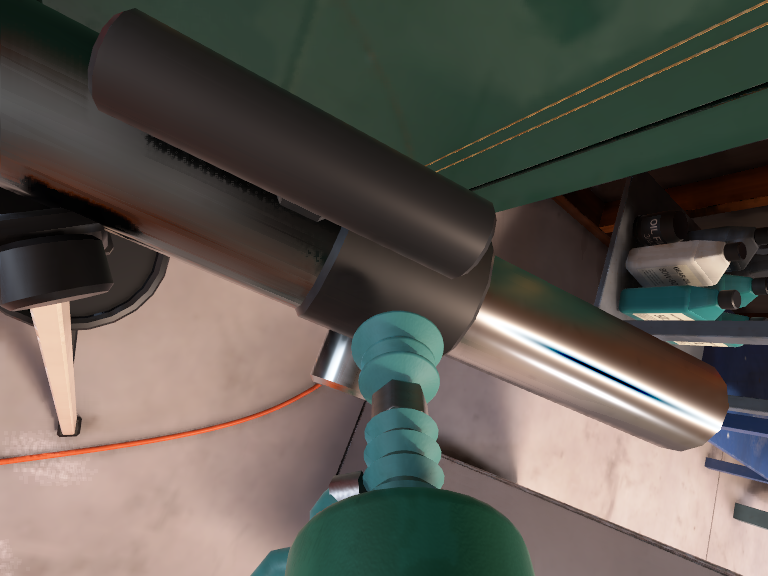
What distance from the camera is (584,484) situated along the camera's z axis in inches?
53.61

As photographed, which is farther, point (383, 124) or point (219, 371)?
point (219, 371)

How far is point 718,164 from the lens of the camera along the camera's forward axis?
1.127 metres

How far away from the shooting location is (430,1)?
1.181 feet

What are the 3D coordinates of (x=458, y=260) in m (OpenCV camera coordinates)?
(0.018, -0.007, 0.109)

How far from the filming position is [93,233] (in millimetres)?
133

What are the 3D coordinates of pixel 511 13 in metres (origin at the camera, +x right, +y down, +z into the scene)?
(0.096, -0.206, 0.344)

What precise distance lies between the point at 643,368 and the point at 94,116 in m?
0.189

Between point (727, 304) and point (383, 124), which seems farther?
point (727, 304)

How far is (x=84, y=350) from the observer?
2.437ft

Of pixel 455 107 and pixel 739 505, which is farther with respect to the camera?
pixel 739 505

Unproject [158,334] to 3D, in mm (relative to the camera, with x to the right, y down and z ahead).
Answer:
(-394, 81, 800)

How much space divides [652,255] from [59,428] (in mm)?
1141

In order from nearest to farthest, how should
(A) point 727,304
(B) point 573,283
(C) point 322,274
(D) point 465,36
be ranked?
1. (C) point 322,274
2. (D) point 465,36
3. (A) point 727,304
4. (B) point 573,283

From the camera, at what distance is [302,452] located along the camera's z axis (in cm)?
92.1

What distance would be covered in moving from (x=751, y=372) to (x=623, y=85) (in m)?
1.576

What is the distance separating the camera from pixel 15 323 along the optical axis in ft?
2.295

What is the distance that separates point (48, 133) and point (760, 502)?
2660 mm

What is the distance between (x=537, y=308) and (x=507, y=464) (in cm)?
117.9

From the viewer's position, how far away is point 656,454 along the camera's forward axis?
1564mm

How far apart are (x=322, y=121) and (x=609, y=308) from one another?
3.358 ft

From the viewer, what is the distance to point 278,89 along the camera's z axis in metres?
0.097

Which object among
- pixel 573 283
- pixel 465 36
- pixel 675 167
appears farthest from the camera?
pixel 573 283
